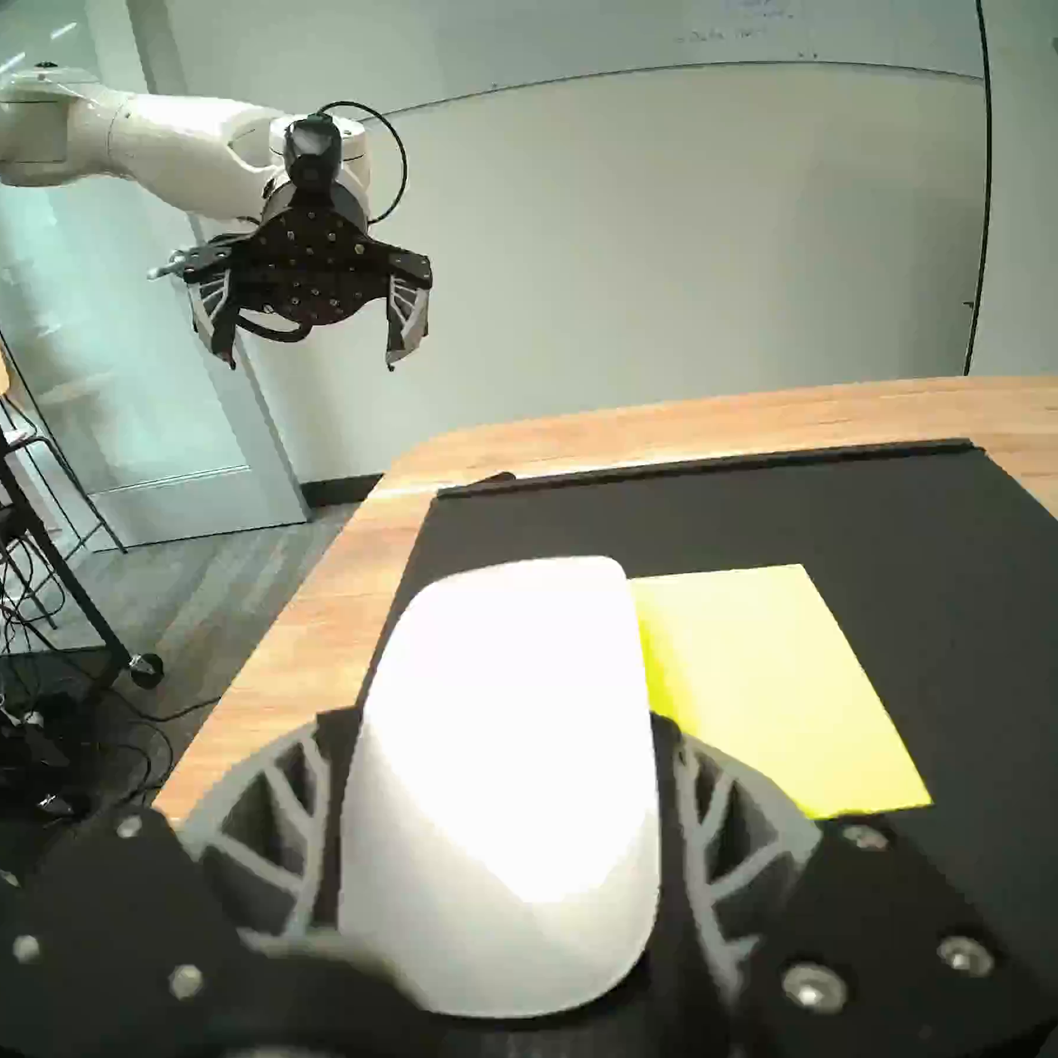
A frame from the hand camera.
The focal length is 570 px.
the white mouse width across:
5.2 cm
the white mouse range from camera:
9.3 cm
